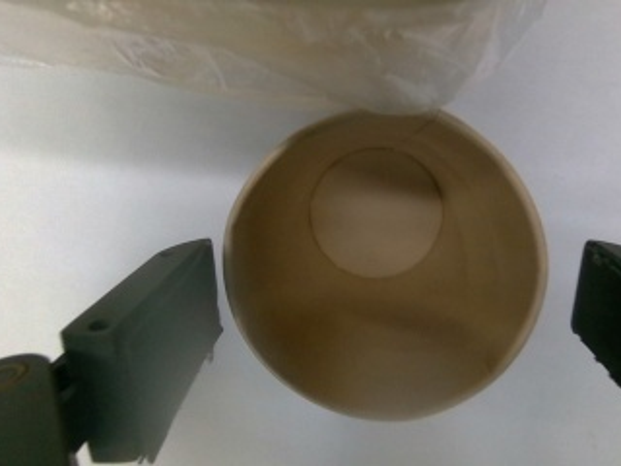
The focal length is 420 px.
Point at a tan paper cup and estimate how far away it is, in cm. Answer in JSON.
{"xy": [383, 255], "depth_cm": 17.2}
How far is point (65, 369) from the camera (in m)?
0.061
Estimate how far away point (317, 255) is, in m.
0.166
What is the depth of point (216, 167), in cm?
16.9
